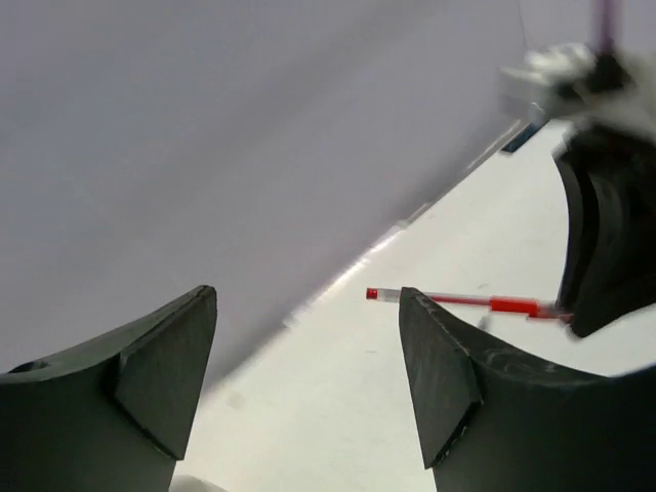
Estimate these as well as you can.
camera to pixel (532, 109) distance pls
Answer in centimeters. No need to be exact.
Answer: It's 20 centimetres away.
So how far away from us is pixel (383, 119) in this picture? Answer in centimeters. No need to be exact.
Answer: I'd estimate 73 centimetres.
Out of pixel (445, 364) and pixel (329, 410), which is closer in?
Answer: Pixel (445, 364) is the nearer one.
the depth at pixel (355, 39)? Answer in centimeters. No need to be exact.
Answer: 65 centimetres, roughly.
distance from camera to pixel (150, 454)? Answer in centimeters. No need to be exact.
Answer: 9 centimetres or so.
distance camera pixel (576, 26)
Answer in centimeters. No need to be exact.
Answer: That's 70 centimetres.
